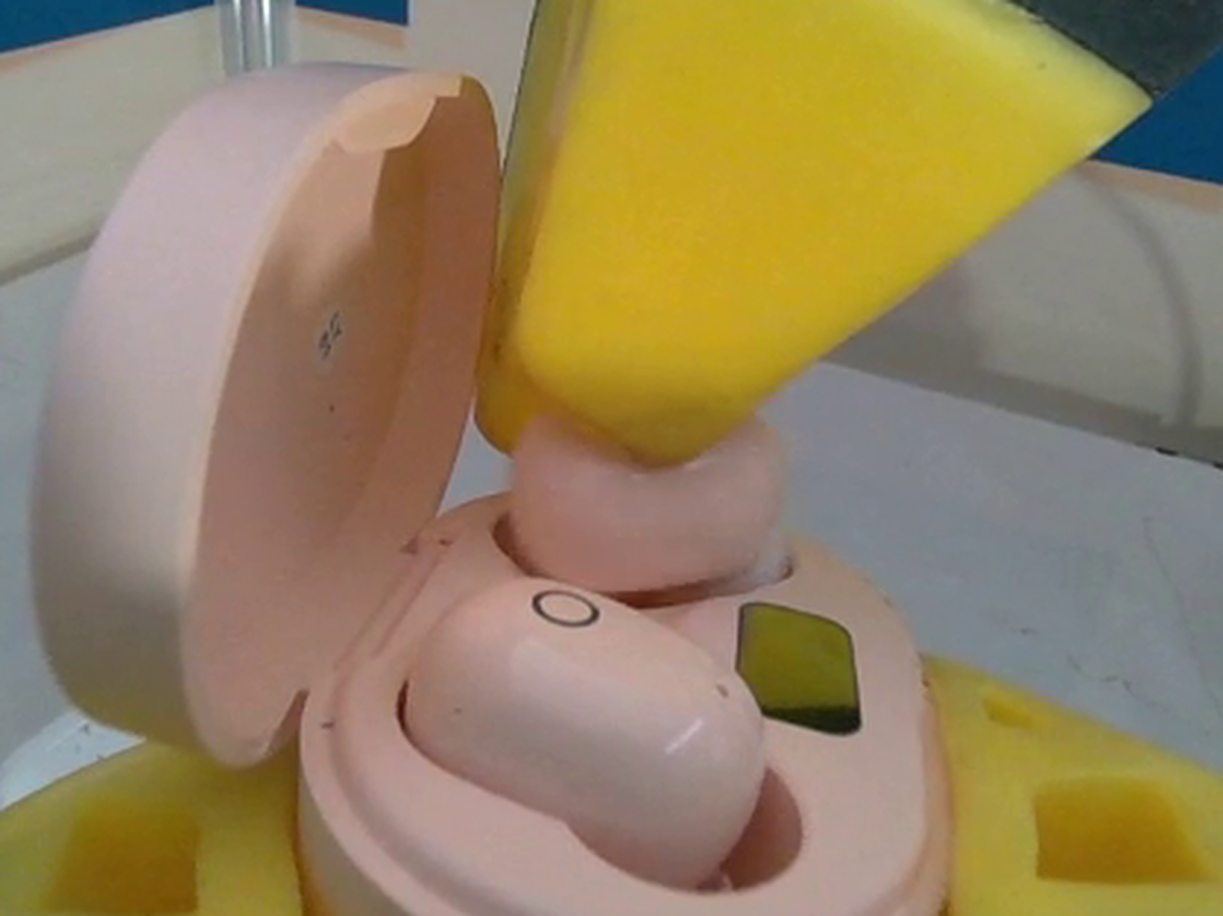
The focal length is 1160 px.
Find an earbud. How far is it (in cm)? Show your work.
Location: (551, 697)
Edge pixels: (434, 629), (753, 809)
Apparent size = √((753 − 434)² + (809 − 629)²) = 366 px
Physical size ≈ 2.1 cm
Depth = focal length × physical size ÷ apparent size = 1160 × 2.1 ÷ 366 = 6.7 cm
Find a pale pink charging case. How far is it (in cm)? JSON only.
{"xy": [258, 396], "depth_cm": 6.7}
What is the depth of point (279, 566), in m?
0.074
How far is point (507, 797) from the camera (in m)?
0.065
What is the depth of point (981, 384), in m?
0.717
